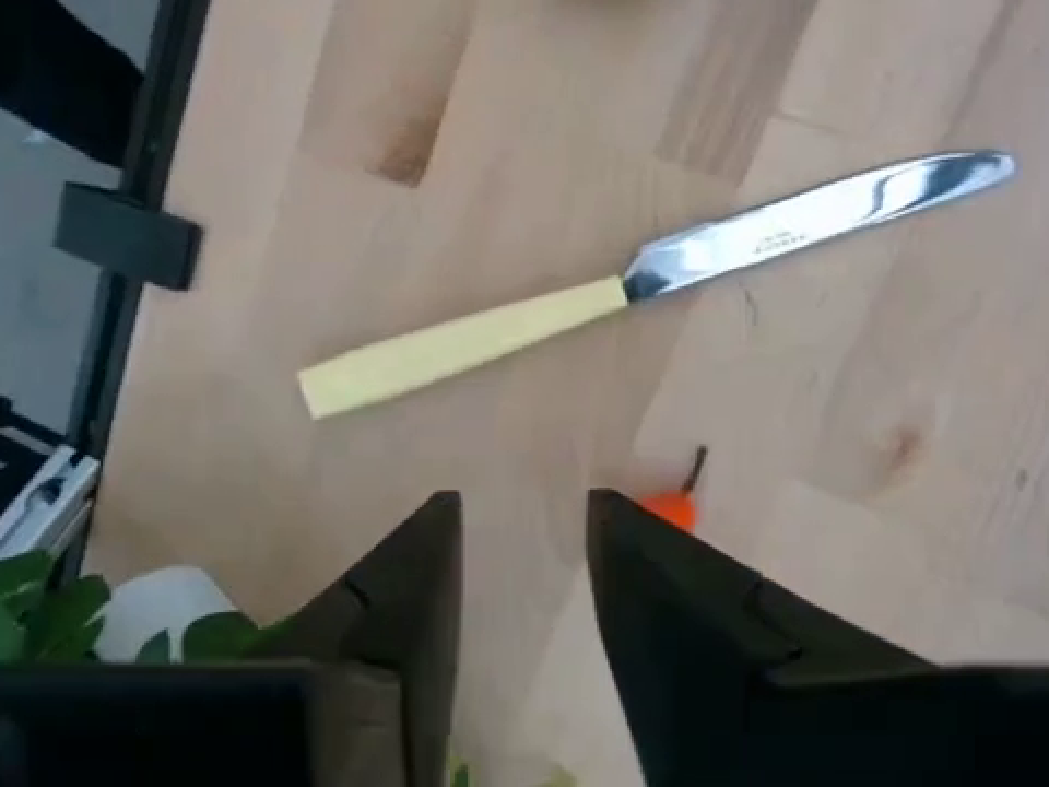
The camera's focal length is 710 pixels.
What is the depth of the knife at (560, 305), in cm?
20.7
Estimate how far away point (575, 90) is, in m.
0.21
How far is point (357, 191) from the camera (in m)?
0.24
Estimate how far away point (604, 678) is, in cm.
24.3
